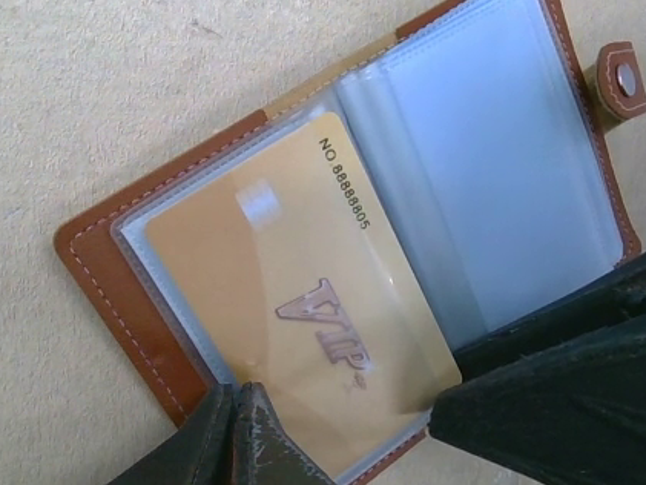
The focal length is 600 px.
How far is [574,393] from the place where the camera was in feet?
0.449

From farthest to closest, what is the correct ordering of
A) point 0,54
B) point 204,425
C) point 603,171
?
point 603,171
point 0,54
point 204,425

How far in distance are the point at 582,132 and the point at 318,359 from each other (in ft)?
0.357

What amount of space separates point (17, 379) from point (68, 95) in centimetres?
6.7

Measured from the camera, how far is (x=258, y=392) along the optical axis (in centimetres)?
13.3

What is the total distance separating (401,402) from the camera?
0.536 feet

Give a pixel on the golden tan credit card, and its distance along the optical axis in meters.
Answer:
(292, 307), 0.149 meters

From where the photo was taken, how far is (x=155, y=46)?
0.476ft

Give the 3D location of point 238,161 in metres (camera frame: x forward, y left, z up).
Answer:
(0.141, 0.020, 0.019)

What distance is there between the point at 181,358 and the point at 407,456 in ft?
0.258

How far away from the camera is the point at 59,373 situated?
0.437 feet

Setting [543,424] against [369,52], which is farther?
[369,52]

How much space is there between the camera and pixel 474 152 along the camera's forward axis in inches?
6.80

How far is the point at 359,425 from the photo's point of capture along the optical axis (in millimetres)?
159

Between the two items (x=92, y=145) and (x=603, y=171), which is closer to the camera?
(x=92, y=145)

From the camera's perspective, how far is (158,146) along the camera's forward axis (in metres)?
0.145

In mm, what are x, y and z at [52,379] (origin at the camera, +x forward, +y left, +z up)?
(133, 63, -32)

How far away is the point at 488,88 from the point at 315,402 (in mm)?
99
